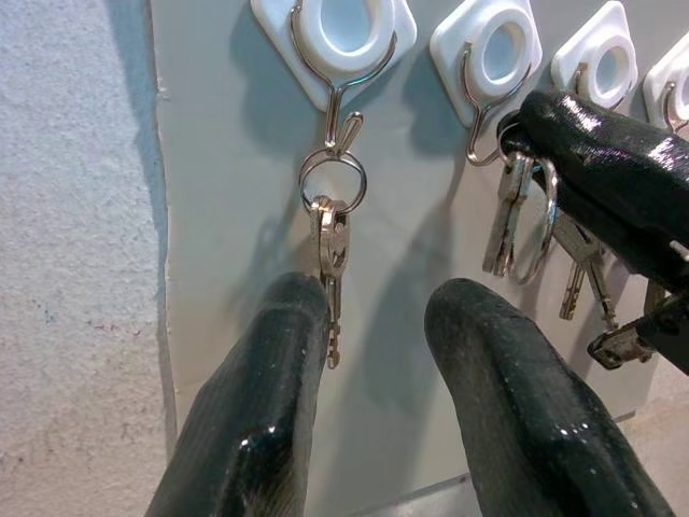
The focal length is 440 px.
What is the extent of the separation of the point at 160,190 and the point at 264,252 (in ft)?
0.119

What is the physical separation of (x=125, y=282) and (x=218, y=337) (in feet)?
0.111

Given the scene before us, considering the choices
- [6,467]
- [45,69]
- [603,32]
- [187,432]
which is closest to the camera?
[187,432]

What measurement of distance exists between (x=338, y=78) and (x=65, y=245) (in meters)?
0.093

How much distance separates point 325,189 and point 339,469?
0.389 feet

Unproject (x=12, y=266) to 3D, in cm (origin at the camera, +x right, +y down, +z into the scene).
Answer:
(-9.3, 0.1, 12.0)

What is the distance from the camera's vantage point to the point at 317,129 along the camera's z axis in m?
0.136

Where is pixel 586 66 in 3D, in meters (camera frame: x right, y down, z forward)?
(0.092, -0.076, 0.169)

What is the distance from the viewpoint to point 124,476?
0.150 metres

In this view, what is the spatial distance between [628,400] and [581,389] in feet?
0.848

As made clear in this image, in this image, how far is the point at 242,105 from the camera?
0.415ft

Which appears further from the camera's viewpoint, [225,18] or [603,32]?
[603,32]

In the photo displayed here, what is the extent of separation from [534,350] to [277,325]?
4.1cm

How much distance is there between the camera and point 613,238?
12.3 cm

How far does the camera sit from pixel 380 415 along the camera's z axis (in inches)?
7.28

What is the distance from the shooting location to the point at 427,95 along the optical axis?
5.87 inches

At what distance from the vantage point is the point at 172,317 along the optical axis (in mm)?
140

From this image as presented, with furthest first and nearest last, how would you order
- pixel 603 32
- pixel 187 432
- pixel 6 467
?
pixel 603 32
pixel 6 467
pixel 187 432

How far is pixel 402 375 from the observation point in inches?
7.23

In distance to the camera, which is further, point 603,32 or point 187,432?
point 603,32

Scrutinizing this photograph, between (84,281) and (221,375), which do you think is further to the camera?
(84,281)

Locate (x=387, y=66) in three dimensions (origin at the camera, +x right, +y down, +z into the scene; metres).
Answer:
(0.012, -0.061, 0.137)

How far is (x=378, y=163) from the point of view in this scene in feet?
0.490
